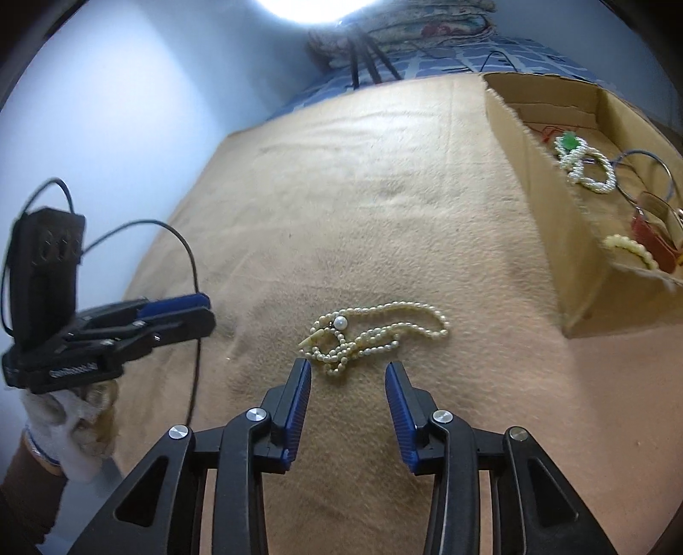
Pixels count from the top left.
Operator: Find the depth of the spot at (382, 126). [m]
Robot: About 0.285 meters
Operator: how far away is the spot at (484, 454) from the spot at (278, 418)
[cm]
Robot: About 6.6 centimeters
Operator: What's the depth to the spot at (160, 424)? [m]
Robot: About 0.194 meters
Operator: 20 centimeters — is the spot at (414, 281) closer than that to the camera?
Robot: Yes
